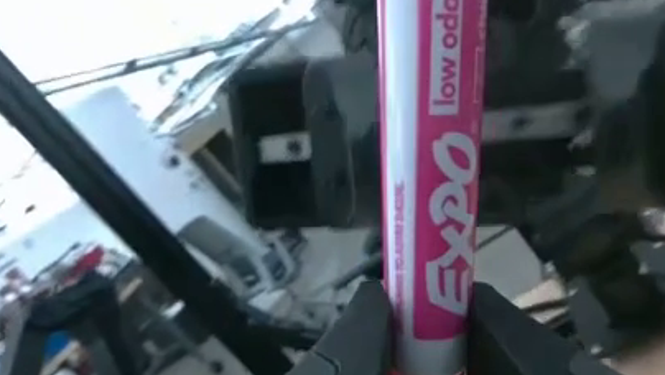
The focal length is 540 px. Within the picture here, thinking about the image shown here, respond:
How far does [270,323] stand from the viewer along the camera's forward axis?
56.2 cm

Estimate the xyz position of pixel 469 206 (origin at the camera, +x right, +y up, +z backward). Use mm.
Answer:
(23, -3, -89)

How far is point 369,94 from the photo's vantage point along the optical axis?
165 mm

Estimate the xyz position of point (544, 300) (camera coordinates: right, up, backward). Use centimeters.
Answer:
(25.8, -13.8, -62.7)

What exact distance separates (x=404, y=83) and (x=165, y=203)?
13.562ft

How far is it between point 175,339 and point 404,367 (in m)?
4.329

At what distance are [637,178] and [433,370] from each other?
117mm

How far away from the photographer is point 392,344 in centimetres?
9.3

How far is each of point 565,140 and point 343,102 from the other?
0.071 meters

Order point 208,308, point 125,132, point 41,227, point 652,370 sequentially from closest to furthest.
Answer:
1. point 652,370
2. point 208,308
3. point 125,132
4. point 41,227

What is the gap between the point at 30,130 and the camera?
52.3cm

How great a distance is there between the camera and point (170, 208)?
13.229 feet

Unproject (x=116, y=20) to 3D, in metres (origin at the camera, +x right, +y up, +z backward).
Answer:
(-1.508, 1.168, -3.915)

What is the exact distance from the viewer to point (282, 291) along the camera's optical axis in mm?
3502

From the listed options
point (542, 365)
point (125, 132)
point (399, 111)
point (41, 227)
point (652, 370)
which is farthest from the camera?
point (41, 227)

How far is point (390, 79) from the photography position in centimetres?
8.7

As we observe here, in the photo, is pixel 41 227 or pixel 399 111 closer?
pixel 399 111

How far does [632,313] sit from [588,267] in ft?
0.199

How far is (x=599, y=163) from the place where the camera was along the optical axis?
16.5cm

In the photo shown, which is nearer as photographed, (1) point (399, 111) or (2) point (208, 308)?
(1) point (399, 111)

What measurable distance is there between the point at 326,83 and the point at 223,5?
14.411 feet

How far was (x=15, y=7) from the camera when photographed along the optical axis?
11.554 ft

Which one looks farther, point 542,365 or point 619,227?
point 619,227
